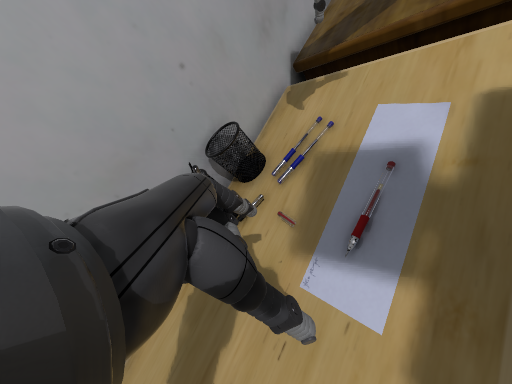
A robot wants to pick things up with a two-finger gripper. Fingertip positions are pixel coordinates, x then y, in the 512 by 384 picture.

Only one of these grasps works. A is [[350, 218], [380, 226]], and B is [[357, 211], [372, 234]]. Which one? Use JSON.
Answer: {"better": "A", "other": "slips"}

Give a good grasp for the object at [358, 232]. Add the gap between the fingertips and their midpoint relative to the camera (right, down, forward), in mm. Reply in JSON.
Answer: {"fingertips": [[350, 217], [378, 226]], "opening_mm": 34, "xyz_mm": [135, 37, 252]}

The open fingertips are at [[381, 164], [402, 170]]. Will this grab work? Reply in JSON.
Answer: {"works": true}

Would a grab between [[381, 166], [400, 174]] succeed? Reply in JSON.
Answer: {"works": true}

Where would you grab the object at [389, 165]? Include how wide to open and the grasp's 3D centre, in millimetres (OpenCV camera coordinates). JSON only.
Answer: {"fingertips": [[377, 168], [403, 172]], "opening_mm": 31, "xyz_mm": [177, -29, 266]}

